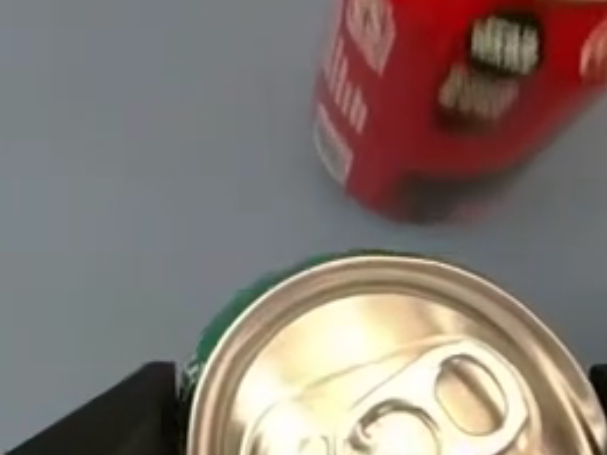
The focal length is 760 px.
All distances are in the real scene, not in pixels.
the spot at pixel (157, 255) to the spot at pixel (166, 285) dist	0.9 centimetres
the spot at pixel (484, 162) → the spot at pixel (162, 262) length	9.4 centimetres
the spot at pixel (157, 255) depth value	21.2 centimetres
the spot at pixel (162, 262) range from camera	21.2 centimetres
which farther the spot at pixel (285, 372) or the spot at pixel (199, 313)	the spot at pixel (199, 313)
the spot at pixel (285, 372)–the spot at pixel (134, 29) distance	16.1 centimetres
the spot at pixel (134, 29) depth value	22.6 centimetres
